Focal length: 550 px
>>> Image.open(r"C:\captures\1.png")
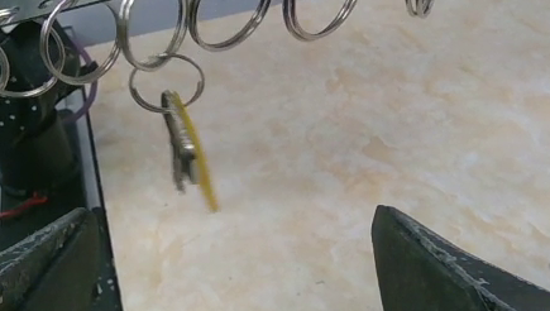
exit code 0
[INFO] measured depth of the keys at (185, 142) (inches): 20.2
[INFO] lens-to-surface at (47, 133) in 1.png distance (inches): 17.0
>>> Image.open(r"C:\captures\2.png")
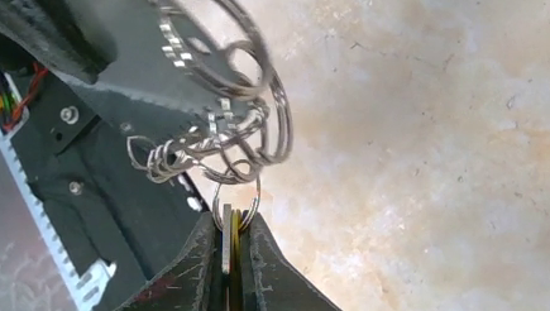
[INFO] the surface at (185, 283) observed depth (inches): 3.6
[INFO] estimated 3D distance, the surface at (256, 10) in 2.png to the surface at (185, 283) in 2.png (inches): 11.1
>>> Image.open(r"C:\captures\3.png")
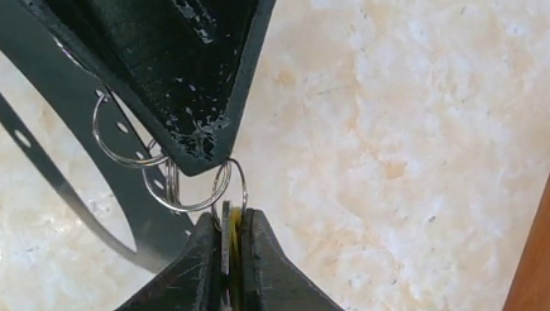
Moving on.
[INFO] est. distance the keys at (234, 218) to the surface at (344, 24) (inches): 10.0
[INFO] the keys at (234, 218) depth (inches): 5.3
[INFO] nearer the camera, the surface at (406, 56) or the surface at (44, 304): surface at (44, 304)
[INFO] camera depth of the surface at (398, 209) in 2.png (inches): 12.0
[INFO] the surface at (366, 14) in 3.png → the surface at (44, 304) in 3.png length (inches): 10.6
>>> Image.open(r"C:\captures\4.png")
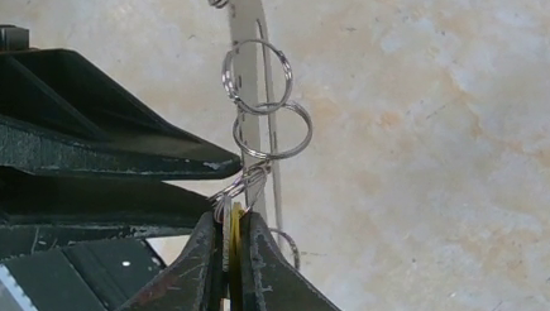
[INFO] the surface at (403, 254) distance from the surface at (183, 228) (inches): 10.9
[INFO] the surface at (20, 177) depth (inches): 6.6
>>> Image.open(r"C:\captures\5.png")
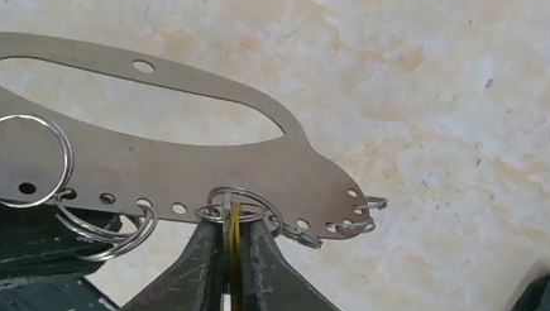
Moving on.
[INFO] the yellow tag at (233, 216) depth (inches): 5.3
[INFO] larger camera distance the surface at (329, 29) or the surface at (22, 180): surface at (329, 29)
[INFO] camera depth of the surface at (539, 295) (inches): 16.1
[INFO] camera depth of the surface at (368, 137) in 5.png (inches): 15.4
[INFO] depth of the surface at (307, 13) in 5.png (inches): 14.6
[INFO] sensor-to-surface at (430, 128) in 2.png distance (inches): 11.8
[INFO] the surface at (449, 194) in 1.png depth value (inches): 17.7
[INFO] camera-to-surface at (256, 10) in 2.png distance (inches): 13.8
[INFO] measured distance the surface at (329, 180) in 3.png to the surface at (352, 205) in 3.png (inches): 1.1
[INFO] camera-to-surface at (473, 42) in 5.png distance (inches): 15.0
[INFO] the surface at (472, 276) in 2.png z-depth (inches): 11.3
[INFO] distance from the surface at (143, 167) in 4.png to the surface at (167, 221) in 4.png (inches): 0.9
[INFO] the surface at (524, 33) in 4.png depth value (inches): 15.0
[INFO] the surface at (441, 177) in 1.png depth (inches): 18.3
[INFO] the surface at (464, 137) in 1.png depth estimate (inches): 19.9
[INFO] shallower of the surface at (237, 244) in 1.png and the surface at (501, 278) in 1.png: surface at (501, 278) in 1.png
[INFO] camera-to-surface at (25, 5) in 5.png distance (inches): 14.3
